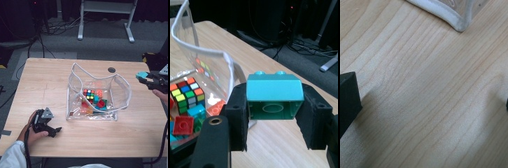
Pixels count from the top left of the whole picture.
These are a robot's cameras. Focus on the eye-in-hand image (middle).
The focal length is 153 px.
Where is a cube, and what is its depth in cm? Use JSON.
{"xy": [185, 94], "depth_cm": 30.8}
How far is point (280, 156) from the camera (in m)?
0.305
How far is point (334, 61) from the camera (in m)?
1.765
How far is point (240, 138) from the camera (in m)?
0.074
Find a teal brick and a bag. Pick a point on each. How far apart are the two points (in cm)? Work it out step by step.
Teal brick: at (274, 95), depth: about 8.2 cm
Bag: at (183, 42), depth: about 20.2 cm
Gap across the image: about 12.6 cm
Depth gap = 20.2 - 8.2 = 12.0 cm
Total distance = sqrt(gap across the image^2 + depth gap^2) = sqrt(12.6^2 + 12.0^2) = 17.4 cm
